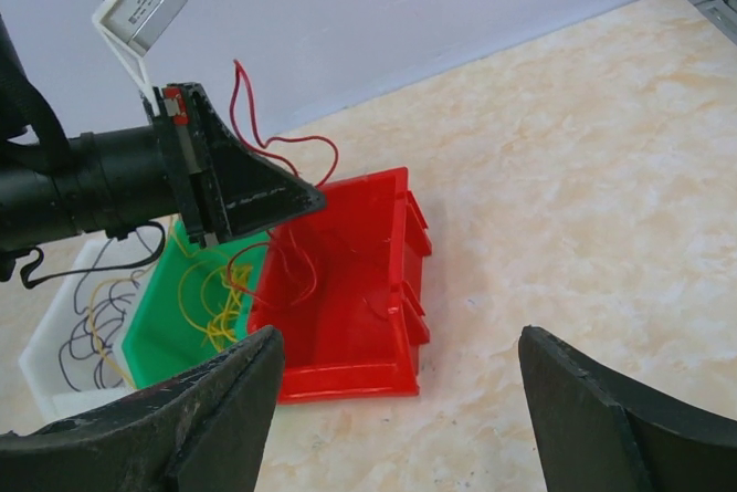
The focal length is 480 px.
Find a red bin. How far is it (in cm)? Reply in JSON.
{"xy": [355, 331], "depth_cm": 41.5}
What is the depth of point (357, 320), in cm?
42.1
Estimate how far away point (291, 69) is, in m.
0.620
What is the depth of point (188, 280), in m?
0.450
